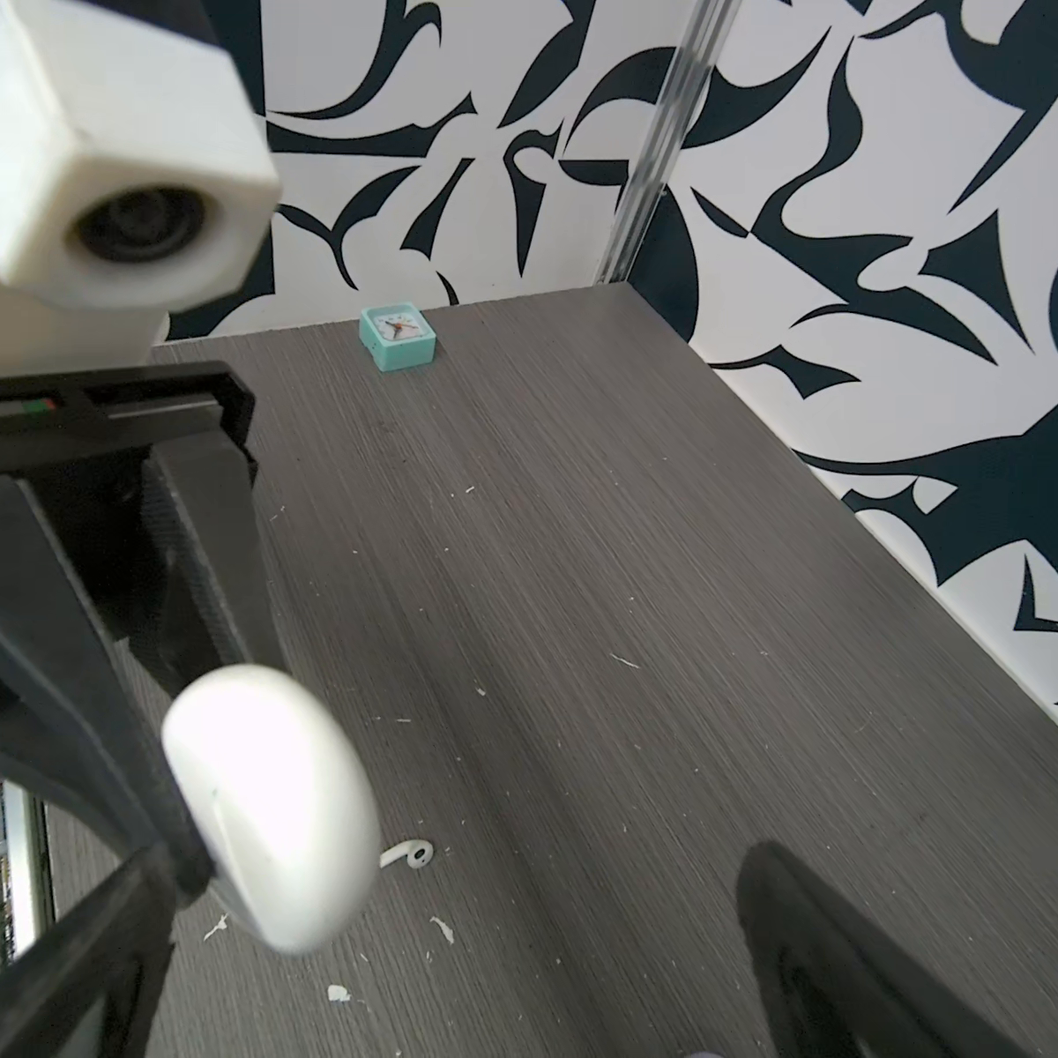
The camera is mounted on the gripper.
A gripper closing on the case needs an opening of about 29 millimeters.
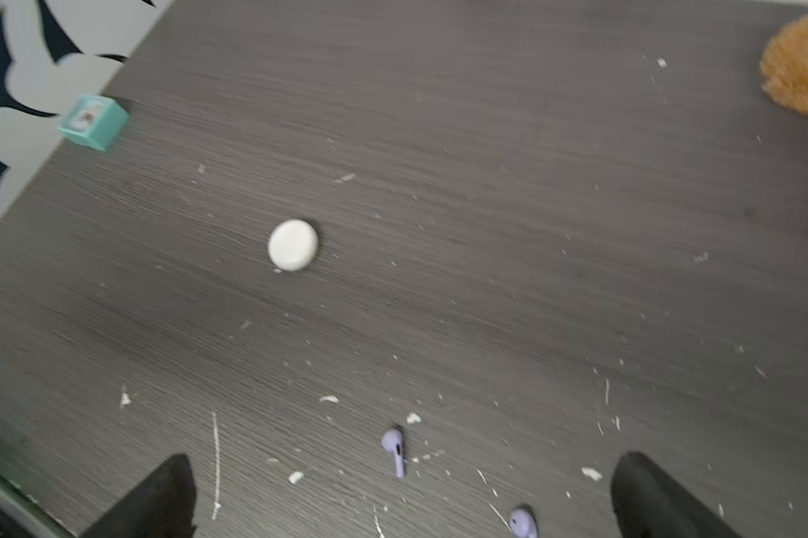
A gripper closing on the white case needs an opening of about 53 millimeters.
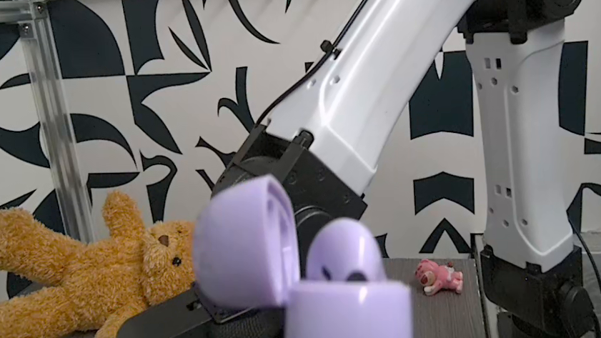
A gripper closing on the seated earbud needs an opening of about 11 millimeters.
